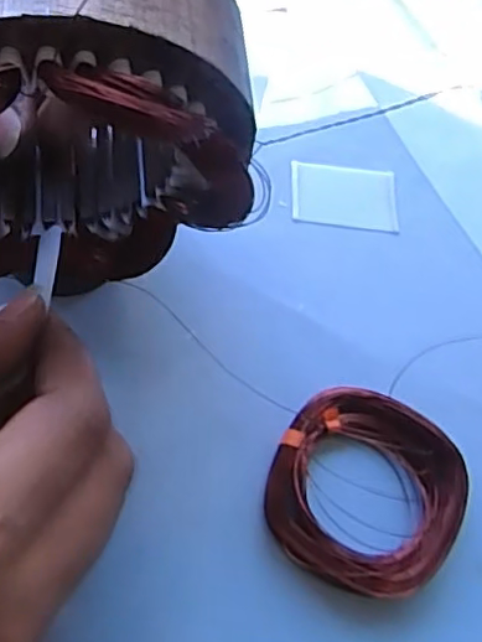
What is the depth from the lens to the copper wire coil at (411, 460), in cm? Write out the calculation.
Opposite edges: (275, 452), (455, 543)
True size parallel to the image plane ≈ 6.8 cm
Size in the image = √((455 − 275)² + (543 − 452)²) = 202 px
Focal length ≈ 700 px
Depth = focal length × true size / size in the image = 700 × 6.8 / 202 = 23.6 cm
